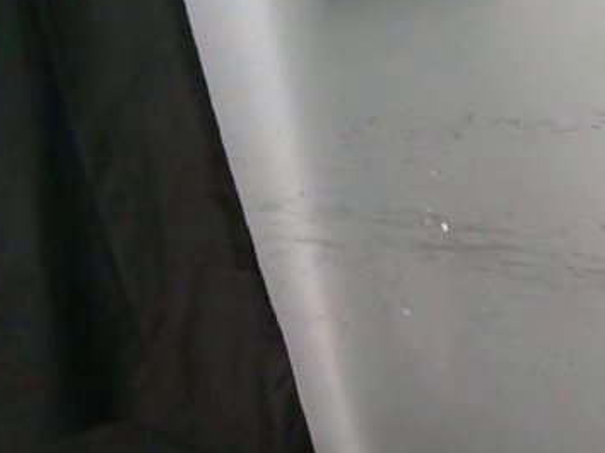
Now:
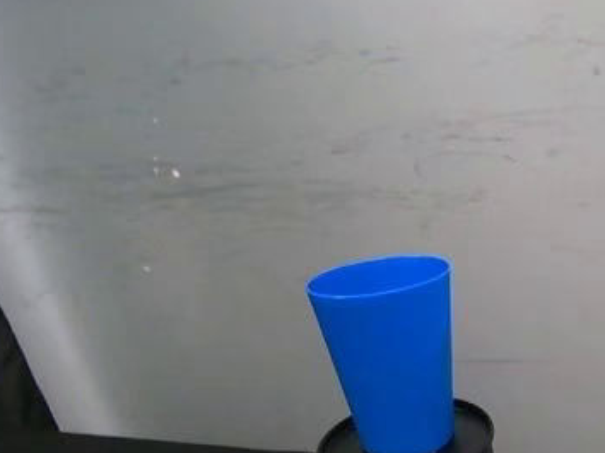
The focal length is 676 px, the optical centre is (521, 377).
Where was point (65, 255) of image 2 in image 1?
[341, 287]
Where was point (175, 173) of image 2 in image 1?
[444, 226]
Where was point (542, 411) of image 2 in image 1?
out of view
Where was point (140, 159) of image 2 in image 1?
[415, 209]
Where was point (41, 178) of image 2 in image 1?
[331, 215]
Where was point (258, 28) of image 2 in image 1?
[546, 87]
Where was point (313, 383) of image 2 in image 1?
out of view
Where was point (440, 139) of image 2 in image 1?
out of view
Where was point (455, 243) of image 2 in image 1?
out of view
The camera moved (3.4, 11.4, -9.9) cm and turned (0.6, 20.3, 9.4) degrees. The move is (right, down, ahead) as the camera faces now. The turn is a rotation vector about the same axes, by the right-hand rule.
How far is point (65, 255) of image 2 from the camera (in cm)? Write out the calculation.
Same point in image 1: (341, 287)
Lens distortion: small
With the camera's turn undone = (341, 287) rotated by (-0.6, -20.3, -9.4) degrees = (30, 337)
Parallax in y = 337 - 255 = 82 px
Pixels from centre = 337 - 377 = -40 px
Depth = (focal length · move down - pixels from centre · move ahead) / parallax = (676 · 11.4 - (-40) · (-9.9)) / 82 = (7706.4 - 396) / 82 = 7310.4 / 82 = 89.2 cm
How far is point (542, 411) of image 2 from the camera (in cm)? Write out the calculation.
Same point in image 1: out of view, so can't triangulate
Depth ≈ 79.1 cm
